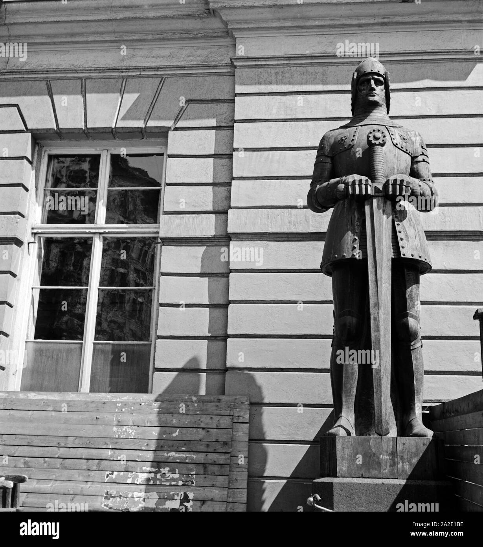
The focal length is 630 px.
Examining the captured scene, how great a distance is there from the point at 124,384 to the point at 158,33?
492cm

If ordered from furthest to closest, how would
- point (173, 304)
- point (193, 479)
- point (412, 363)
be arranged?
point (173, 304)
point (193, 479)
point (412, 363)

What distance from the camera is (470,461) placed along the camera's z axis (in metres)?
4.31

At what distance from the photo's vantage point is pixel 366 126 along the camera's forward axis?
556 cm

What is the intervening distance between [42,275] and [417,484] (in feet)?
19.3

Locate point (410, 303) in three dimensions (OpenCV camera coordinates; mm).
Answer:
(1385, 250, 5180)

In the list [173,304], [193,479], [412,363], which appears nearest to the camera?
[412,363]

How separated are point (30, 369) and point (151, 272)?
1985 millimetres

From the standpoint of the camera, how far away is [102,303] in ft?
27.3

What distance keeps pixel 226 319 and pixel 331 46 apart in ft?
13.2

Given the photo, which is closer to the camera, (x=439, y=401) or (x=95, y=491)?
(x=95, y=491)

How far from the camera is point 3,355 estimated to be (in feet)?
26.0

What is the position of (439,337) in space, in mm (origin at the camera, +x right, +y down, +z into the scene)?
(2319, 754, 7414)

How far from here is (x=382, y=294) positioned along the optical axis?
4.94 m

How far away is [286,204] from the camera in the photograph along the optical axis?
316 inches

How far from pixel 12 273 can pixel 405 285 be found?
17.1 feet

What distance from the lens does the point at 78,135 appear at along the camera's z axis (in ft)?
29.0

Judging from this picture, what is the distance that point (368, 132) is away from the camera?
5.49 meters

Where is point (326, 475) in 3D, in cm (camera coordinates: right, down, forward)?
(64, 153, 479)

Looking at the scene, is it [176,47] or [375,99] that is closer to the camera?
[375,99]

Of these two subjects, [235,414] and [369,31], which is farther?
[369,31]

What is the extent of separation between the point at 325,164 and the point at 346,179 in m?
0.49

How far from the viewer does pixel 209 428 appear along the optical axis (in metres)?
6.68
